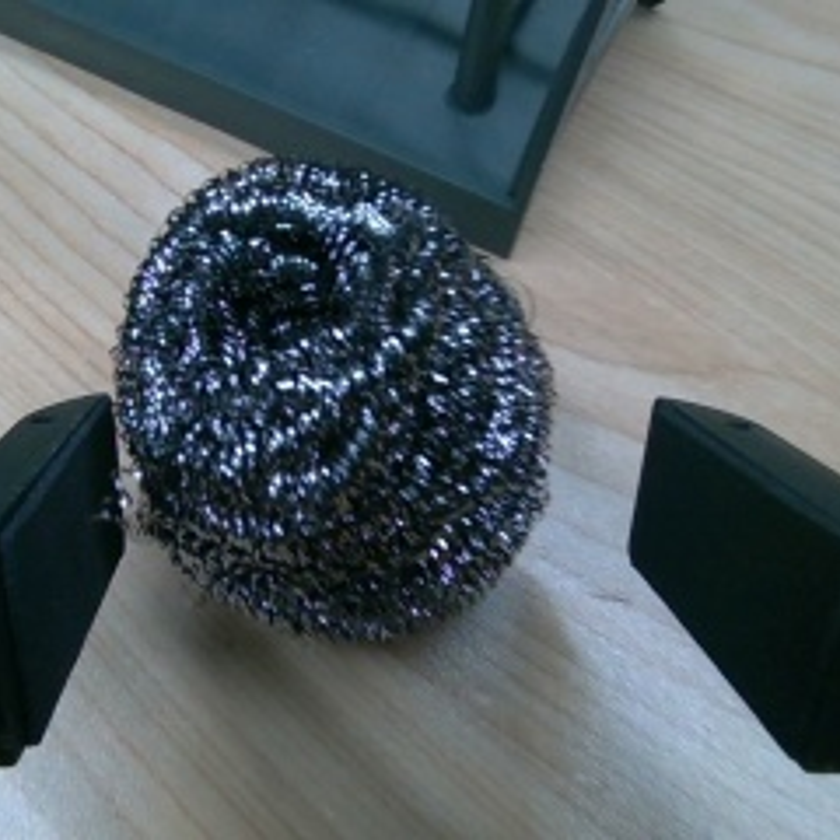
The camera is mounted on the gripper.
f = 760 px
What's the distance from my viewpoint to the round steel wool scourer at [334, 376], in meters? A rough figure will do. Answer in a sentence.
In this image, the depth of the round steel wool scourer at [334, 376] is roughly 0.08 meters.

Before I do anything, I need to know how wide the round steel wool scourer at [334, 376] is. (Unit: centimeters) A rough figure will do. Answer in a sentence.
The round steel wool scourer at [334, 376] has a width of 5 centimeters.

